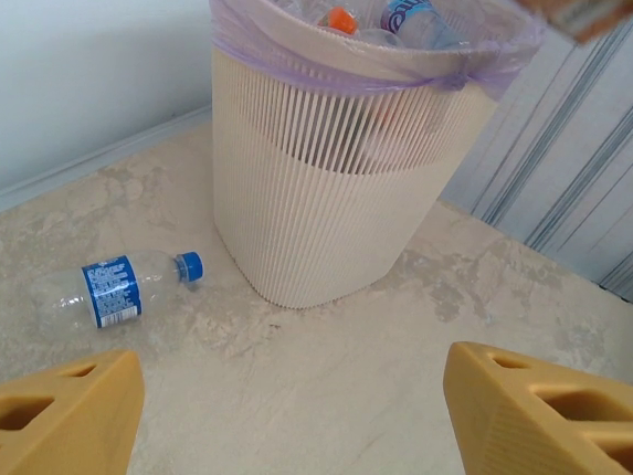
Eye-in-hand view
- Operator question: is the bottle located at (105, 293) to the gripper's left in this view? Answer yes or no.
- yes
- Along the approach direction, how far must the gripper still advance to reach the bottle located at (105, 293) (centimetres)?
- approx. 24.4 cm
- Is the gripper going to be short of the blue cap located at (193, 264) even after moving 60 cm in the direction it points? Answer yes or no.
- no
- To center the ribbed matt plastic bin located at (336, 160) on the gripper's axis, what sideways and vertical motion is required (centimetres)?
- right: 3.6 cm, down: 4.3 cm
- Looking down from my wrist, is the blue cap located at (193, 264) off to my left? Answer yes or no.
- yes
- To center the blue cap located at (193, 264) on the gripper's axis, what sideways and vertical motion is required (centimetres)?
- left: 9.9 cm, down: 17.8 cm
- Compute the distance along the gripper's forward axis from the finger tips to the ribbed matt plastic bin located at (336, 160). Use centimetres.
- approx. 24.8 cm
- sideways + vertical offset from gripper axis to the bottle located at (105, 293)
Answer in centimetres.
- left: 16.6 cm, down: 16.8 cm
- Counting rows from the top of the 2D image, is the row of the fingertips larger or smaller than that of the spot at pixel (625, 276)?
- larger
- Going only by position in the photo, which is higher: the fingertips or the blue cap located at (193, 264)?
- the blue cap located at (193, 264)
